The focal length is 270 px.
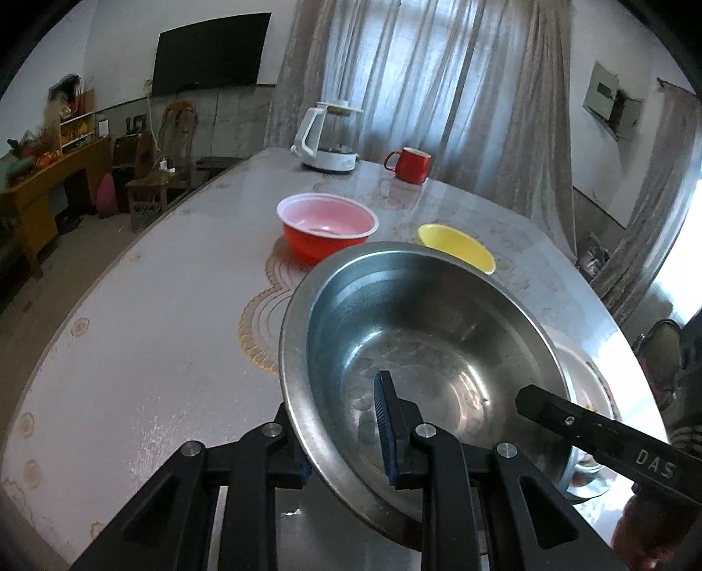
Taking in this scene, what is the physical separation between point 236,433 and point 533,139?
2091mm

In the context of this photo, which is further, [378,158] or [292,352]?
[378,158]

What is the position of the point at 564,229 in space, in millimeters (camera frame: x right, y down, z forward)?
(1667, -594, 1514)

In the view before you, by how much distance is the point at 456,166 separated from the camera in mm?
1600

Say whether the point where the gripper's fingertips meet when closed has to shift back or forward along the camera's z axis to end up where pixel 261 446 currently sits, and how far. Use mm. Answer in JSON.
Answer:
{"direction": "back", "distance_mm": 62}

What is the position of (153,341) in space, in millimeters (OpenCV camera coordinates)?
(-167, 31, 185)

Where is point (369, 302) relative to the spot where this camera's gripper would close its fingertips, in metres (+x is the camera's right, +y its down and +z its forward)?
(0.013, -0.037, 0.030)

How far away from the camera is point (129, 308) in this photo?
20.0 cm

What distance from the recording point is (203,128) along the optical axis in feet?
5.040

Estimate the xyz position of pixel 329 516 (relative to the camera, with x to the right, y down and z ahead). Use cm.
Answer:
(-1.2, 12.8, 12.7)

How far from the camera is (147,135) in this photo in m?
1.407

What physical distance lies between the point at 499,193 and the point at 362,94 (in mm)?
1140

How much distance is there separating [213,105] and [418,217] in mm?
2007

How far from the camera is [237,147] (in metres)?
1.672

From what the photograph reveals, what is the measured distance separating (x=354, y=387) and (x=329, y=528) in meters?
0.093

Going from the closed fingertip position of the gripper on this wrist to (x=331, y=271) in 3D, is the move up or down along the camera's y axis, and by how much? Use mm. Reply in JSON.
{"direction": "up", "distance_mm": 51}

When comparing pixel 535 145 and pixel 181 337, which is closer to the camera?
pixel 181 337

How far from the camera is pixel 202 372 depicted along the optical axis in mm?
180

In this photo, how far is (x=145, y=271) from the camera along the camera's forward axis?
0.239 m

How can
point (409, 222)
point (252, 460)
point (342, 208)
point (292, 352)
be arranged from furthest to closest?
point (409, 222)
point (342, 208)
point (292, 352)
point (252, 460)

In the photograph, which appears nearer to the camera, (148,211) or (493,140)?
(493,140)

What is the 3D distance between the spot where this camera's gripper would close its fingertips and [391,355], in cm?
4.6

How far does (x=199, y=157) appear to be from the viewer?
66.80 inches

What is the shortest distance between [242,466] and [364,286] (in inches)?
4.53

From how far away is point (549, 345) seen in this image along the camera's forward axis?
0.145 m

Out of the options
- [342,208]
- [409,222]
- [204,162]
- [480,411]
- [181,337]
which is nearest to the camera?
[480,411]

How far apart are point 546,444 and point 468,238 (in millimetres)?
321
